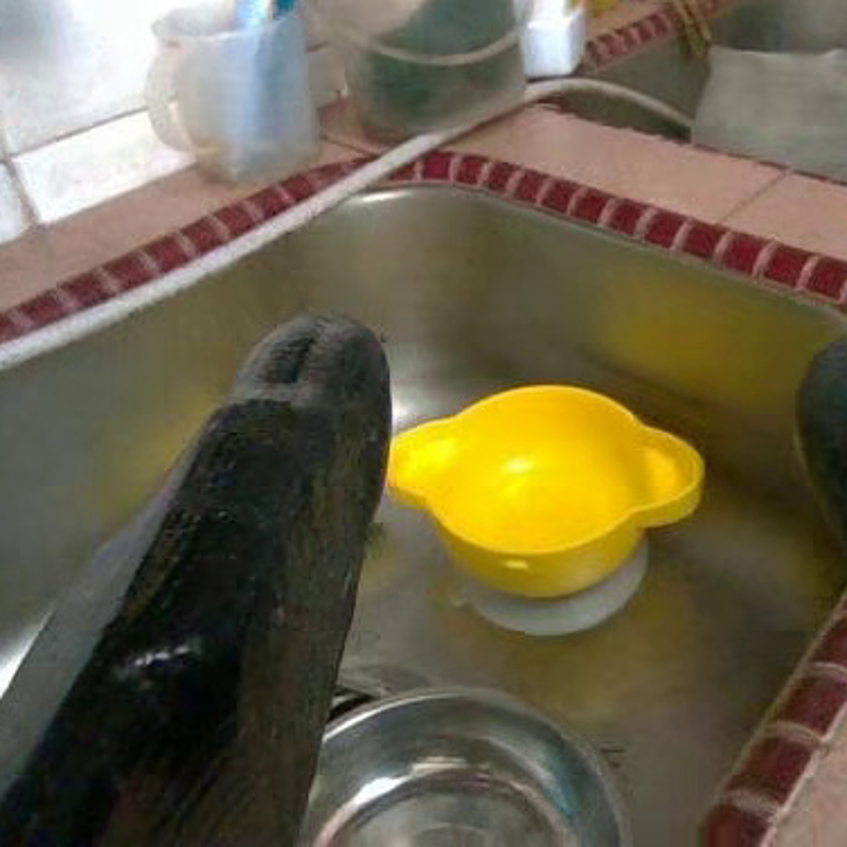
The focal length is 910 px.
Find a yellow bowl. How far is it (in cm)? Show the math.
Pixel: (544, 480)
Edges: (448, 548), (629, 410)
Apparent size = √((629 − 448)² + (548 − 410)²) = 228 px
Actual size ≈ 10.5 cm
Distance = focal length × actual size ÷ apparent size = 910 × 10.5 ÷ 228 = 41.9 cm
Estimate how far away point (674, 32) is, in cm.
66.1
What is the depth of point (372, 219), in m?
0.461
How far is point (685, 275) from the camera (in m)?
0.390
